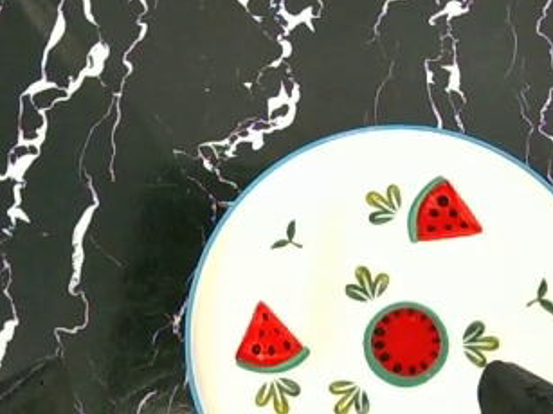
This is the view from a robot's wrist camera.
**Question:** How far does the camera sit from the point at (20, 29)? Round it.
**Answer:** 40 cm

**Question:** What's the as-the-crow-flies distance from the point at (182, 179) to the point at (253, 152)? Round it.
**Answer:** 4 cm

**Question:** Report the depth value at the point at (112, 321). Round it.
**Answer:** 36 cm

